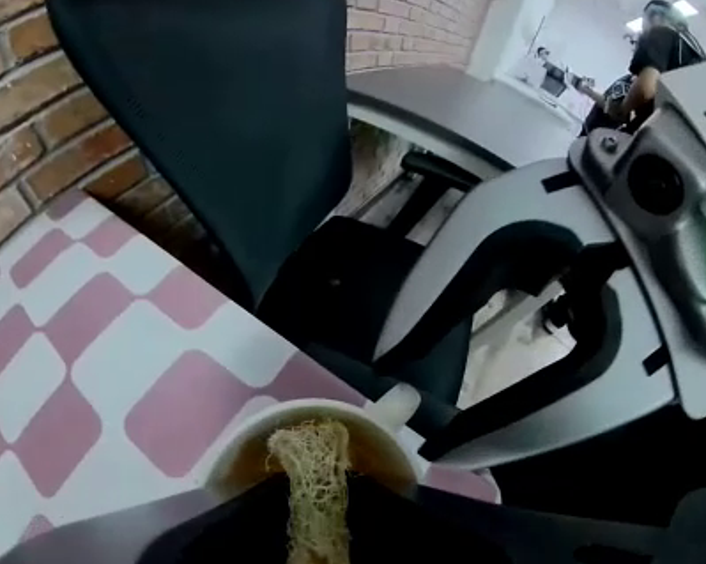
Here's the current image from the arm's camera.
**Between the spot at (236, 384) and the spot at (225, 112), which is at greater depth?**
The spot at (225, 112)

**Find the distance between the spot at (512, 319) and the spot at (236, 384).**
Approx. 37.9 inches

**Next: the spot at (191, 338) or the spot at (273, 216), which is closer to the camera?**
The spot at (191, 338)

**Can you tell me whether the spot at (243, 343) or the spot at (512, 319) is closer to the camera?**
The spot at (243, 343)

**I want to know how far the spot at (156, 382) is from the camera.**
Approx. 6.3 inches

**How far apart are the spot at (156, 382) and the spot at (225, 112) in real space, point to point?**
Approx. 12.4 inches

